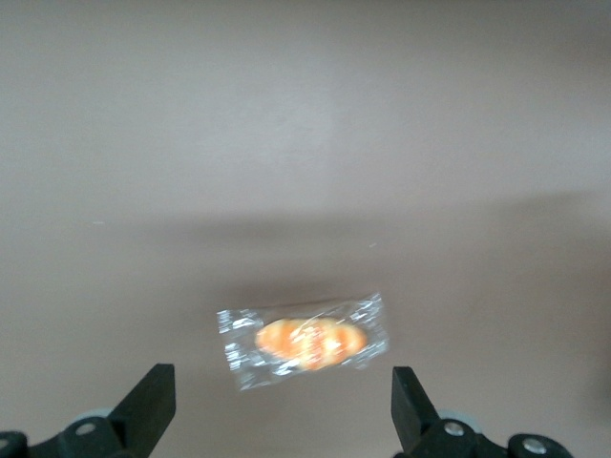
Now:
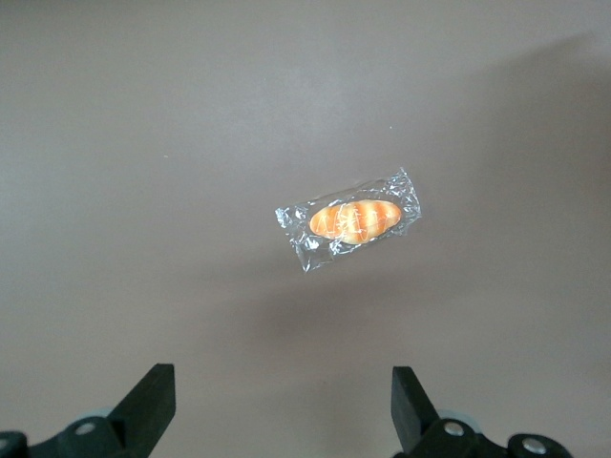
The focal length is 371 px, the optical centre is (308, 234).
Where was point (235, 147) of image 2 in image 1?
[187, 231]
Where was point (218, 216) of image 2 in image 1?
[150, 306]
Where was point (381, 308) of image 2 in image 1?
[322, 441]
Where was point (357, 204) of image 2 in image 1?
[318, 327]
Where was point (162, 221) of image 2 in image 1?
[78, 300]
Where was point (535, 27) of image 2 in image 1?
[543, 173]
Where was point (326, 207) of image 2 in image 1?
[283, 320]
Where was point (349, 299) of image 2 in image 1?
[288, 426]
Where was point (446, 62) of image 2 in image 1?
[446, 188]
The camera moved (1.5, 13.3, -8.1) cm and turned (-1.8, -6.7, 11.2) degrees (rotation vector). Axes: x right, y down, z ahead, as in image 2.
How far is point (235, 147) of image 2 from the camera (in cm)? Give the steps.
Match in image 1: (187, 231)
Lens distortion: small
With the camera's turn undone = (187, 231) rotated by (1.8, 6.7, -11.2) degrees = (234, 238)
Parallax in y = 238 - 147 = 91 px
Pixels from centre = 238 - 234 = 4 px
Depth = (focal length · move down - pixels from centre · move ahead) / parallax = (371 · 13.3 - 4 · (-8.1)) / 91 = (4934.3 - (-32.4)) / 91 = 4966.7 / 91 = 54.6 cm
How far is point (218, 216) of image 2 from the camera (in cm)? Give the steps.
Match in image 1: (150, 306)
Lens distortion: small
With the camera's turn undone = (150, 306) rotated by (1.8, 6.7, -11.2) degrees = (214, 315)
Parallax in y = 315 - 216 = 99 px
Pixels from centre = 315 - 234 = 81 px
Depth = (focal length · move down - pixels from centre · move ahead) / parallax = (371 · 13.3 - 81 · (-8.1)) / 99 = (4934.3 - (-656.1)) / 99 = 5590.4 / 99 = 56.5 cm
